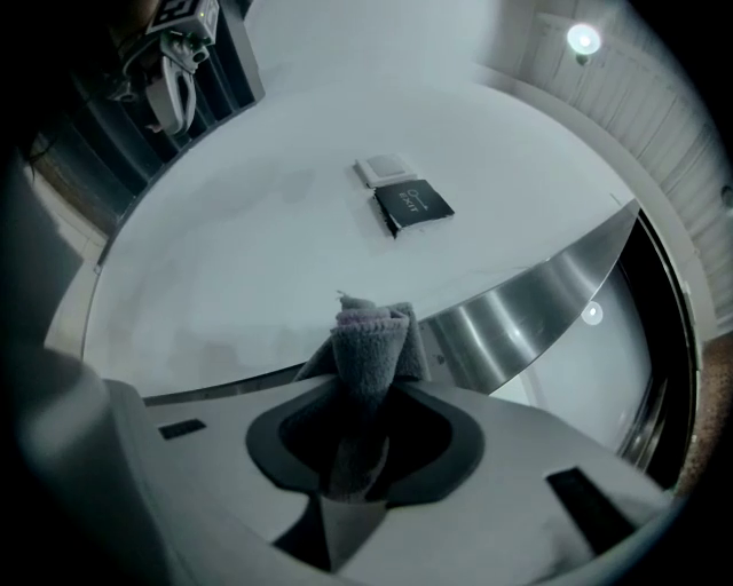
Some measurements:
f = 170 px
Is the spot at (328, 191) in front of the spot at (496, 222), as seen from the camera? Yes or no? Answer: no
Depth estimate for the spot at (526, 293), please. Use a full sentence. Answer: The picture puts the spot at (526, 293) at a depth of 128 millimetres.
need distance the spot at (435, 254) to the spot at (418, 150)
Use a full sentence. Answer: In the real scene, the spot at (435, 254) and the spot at (418, 150) are separated by 264 millimetres, point to point.
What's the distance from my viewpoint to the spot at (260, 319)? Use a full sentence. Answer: The range from the camera to the spot at (260, 319) is 175 millimetres.
